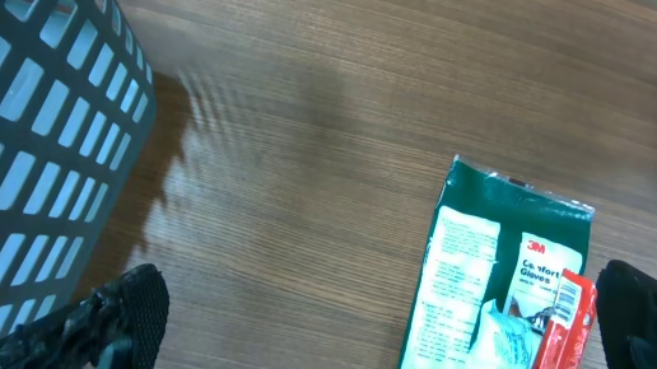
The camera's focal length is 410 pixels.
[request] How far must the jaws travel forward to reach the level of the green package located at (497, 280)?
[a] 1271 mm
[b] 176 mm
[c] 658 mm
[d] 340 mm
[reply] b
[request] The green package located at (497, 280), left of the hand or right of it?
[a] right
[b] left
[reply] a
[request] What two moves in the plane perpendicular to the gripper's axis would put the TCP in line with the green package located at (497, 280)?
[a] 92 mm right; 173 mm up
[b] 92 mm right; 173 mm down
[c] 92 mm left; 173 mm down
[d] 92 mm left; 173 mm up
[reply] b
